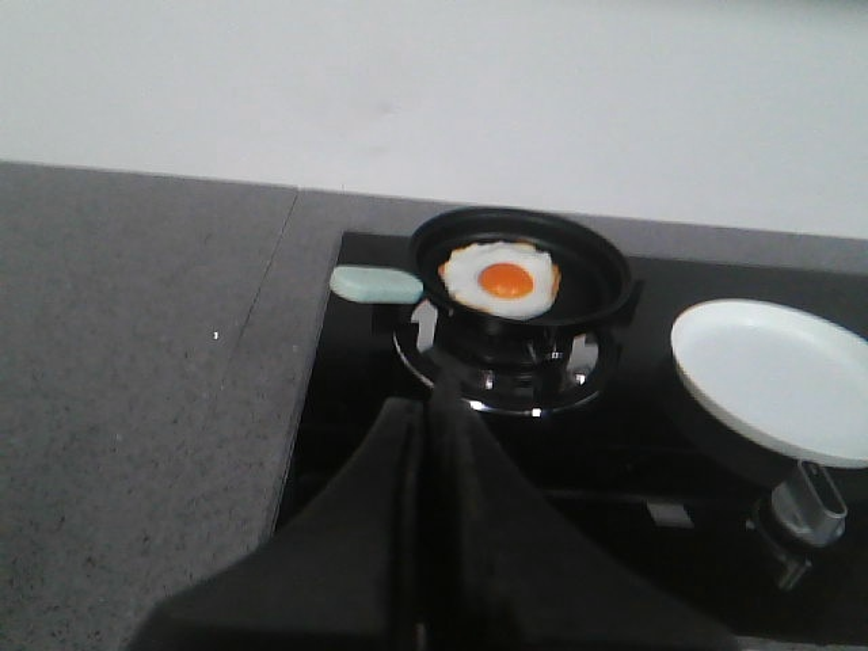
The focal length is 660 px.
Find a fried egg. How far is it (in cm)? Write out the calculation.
Pixel: (502, 278)
Endpoints: (440, 275), (558, 283)
Size in the image = √((558 − 440)² + (283 − 275)²) = 118 px
Actual size ≈ 8.7 cm
Depth = focal length × actual size / size in the image = 660 × 8.7 / 118 = 48.7 cm
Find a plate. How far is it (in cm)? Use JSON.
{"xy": [776, 372], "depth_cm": 53.5}
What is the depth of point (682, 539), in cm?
39.4
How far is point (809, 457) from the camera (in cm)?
44.3
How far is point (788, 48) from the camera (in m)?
0.673
